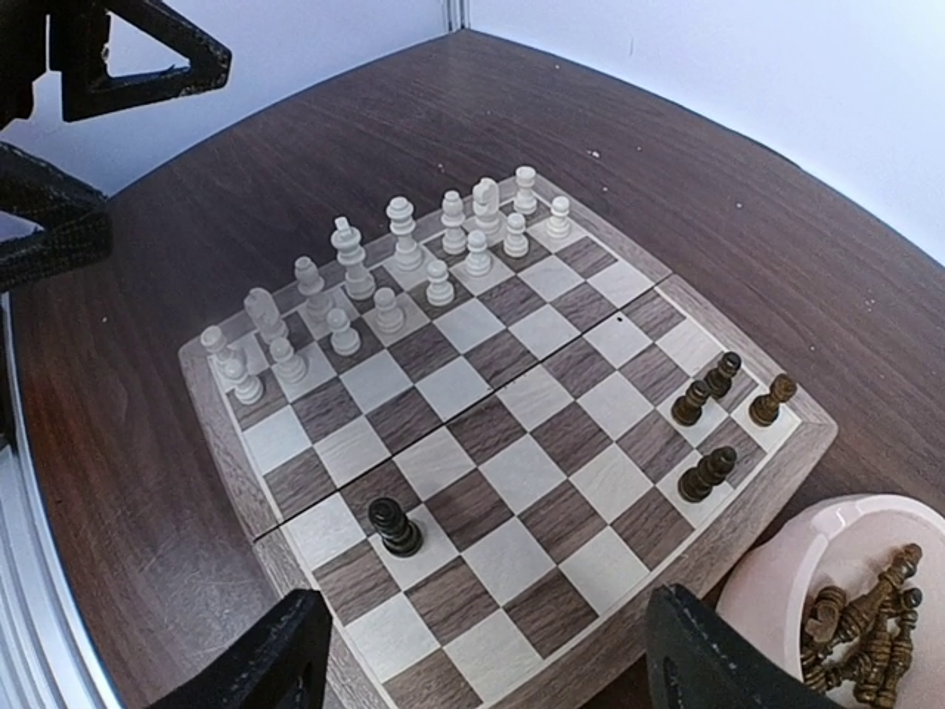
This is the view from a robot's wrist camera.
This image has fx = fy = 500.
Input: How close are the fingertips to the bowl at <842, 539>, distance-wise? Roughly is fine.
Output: 21 centimetres
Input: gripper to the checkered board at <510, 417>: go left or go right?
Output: right
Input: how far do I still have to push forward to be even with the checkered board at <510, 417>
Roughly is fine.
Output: 15 centimetres
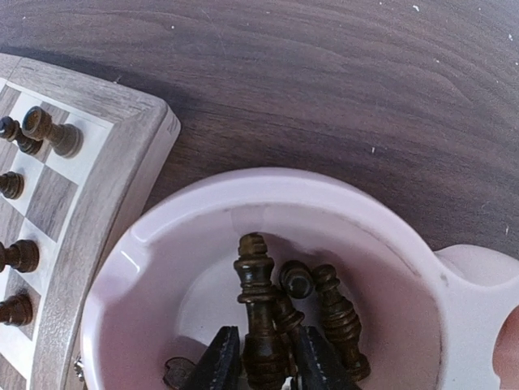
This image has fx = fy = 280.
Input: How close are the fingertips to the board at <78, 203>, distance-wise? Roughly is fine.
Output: 10 centimetres
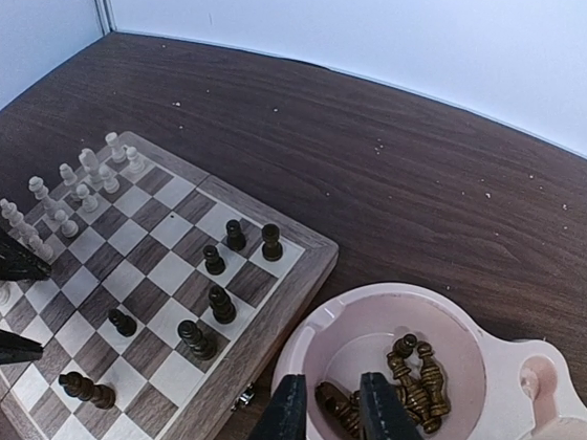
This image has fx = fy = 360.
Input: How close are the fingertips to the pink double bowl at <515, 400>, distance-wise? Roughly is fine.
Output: 17 centimetres
